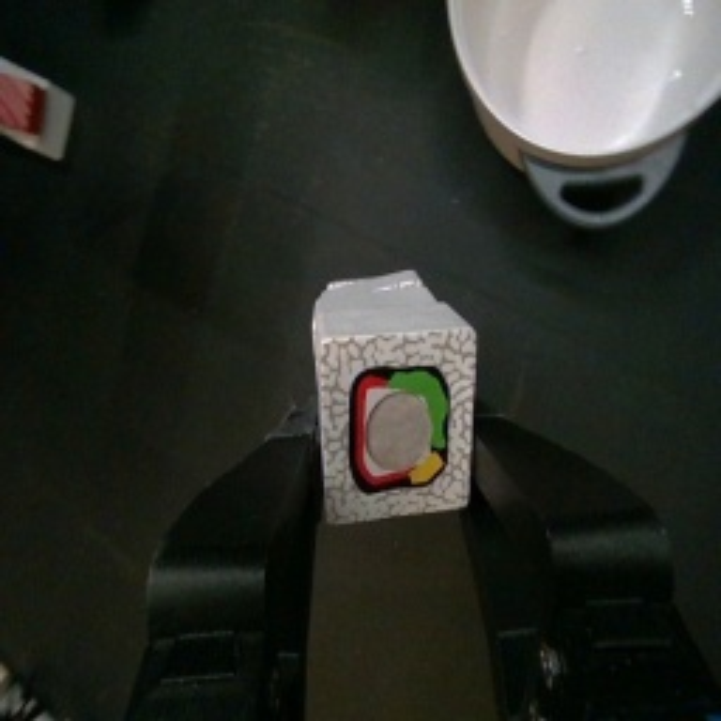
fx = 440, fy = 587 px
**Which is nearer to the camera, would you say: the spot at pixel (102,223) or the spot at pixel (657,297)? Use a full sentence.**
In the comparison between the spot at pixel (102,223) and the spot at pixel (657,297), the closer to the camera is the spot at pixel (657,297).

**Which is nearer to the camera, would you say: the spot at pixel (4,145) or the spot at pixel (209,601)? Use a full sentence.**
In the comparison between the spot at pixel (4,145) and the spot at pixel (209,601), the closer to the camera is the spot at pixel (209,601).

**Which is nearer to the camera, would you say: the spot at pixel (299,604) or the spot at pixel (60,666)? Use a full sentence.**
In the comparison between the spot at pixel (299,604) and the spot at pixel (60,666), the closer to the camera is the spot at pixel (299,604).

